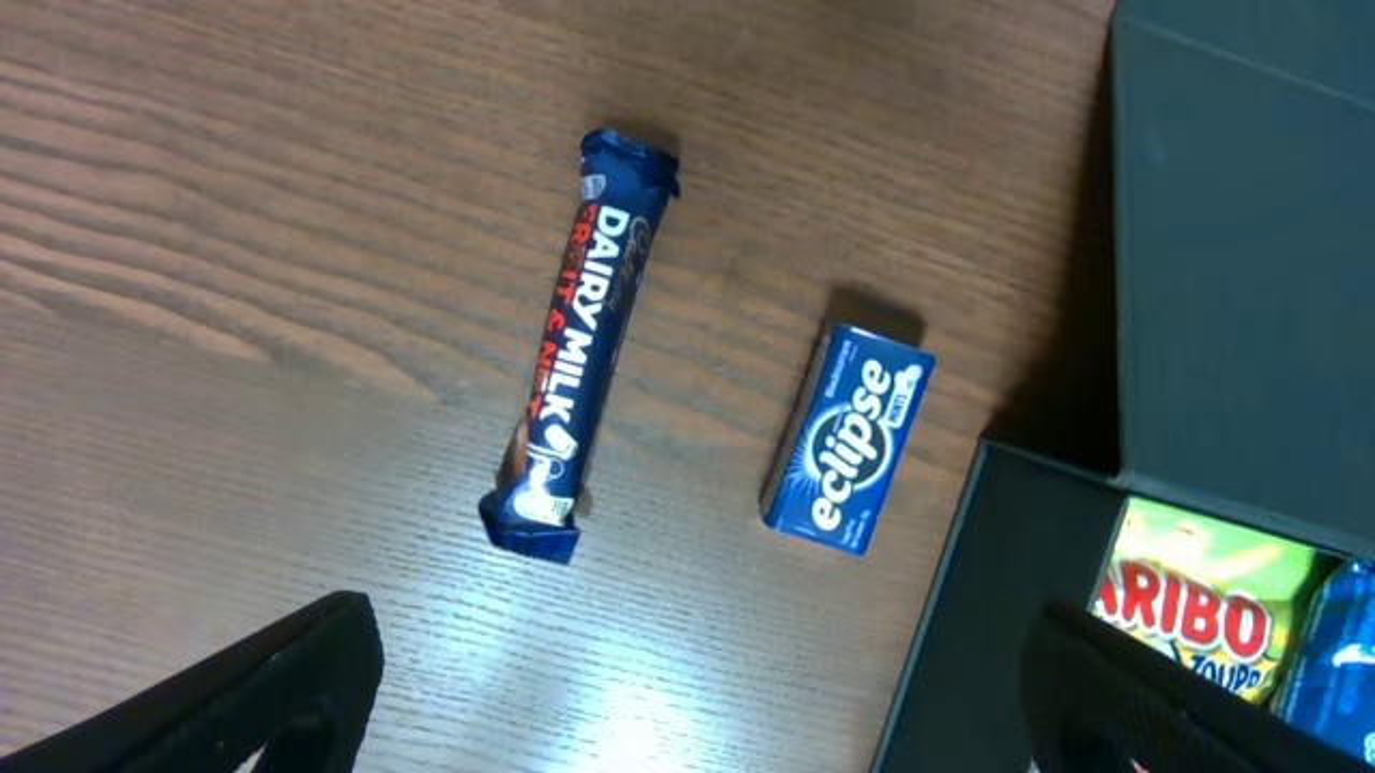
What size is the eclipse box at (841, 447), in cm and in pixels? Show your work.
Physical span ≈ 7.6 cm
Edges: (808, 540), (881, 336)
Apparent span = √((881 - 808)² + (540 - 336)²) = 217 px
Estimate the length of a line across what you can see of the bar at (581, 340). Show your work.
Physical span ≈ 14.5 cm
Edges: (522, 552), (638, 141)
Apparent span = √((638 - 522)² + (552 - 141)²) = 427 px
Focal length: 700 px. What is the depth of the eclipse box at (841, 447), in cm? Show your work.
Depth = focal length · physical span / apparent span = 700 · 7.6 / 217 = 24.5 cm
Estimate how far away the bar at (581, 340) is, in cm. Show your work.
Depth = focal length · physical span / apparent span = 700 · 14.5 / 427 = 23.8 cm
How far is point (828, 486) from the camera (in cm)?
24.5
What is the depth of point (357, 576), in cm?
25.9
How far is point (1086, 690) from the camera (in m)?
0.080
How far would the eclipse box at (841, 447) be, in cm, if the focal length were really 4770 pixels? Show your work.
Depth = focal length · physical span / apparent span = 4770 · 7.6 / 217 = 167.1 cm
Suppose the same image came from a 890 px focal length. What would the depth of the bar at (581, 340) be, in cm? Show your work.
Depth = focal length · physical span / apparent span = 890 · 14.5 / 427 = 30.2 cm
